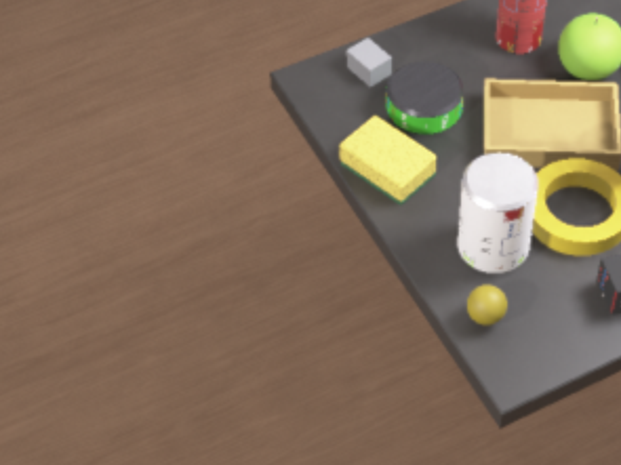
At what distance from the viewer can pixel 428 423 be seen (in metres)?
2.438

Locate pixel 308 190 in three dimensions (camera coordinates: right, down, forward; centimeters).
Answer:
(-0.3, -8.0, 276.5)

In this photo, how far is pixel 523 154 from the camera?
1.546 metres

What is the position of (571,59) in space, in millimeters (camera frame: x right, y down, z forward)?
(291, -193, 1602)

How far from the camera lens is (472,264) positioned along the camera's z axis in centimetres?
147.2

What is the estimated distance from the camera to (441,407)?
2.457 m

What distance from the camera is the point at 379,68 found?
1.631 m

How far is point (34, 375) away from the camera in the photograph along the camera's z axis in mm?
2530

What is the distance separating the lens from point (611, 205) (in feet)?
4.994

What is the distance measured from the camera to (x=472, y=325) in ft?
4.712

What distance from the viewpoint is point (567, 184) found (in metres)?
1.538
